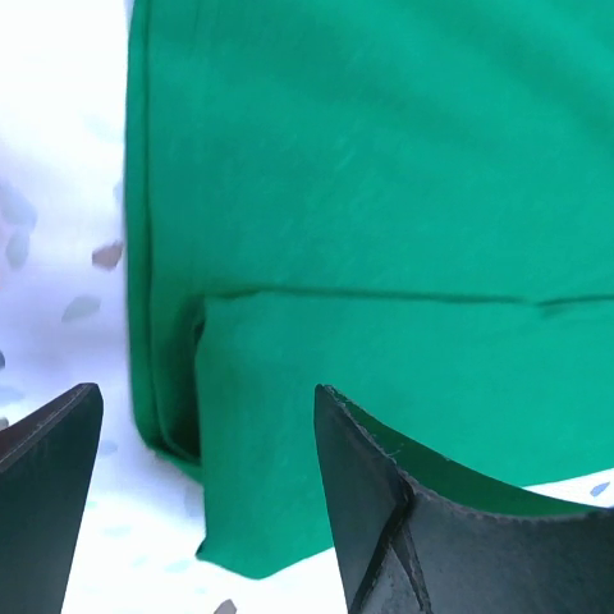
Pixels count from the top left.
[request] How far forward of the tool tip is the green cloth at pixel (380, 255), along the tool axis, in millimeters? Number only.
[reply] 69
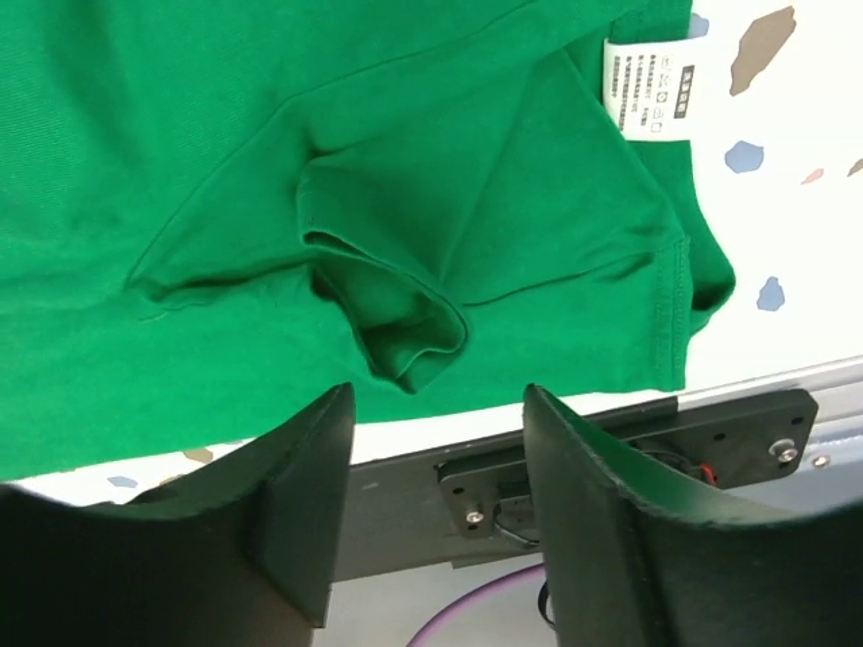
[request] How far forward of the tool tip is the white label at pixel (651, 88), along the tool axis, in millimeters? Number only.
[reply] 88
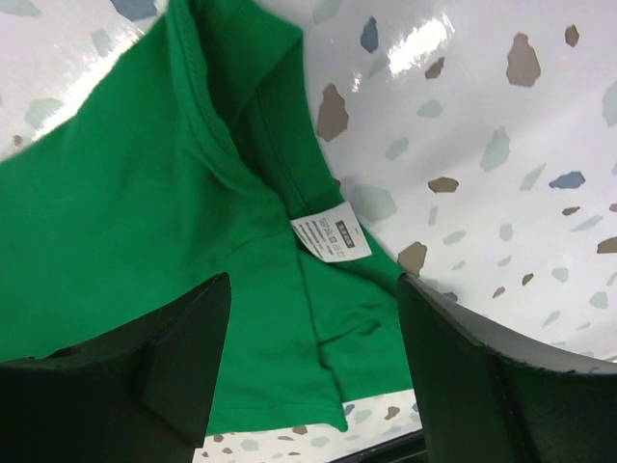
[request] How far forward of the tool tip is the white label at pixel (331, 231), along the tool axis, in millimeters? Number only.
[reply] 37
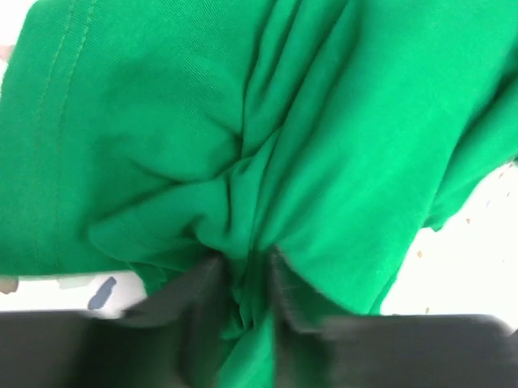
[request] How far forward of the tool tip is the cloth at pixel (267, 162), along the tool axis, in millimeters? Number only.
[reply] 11
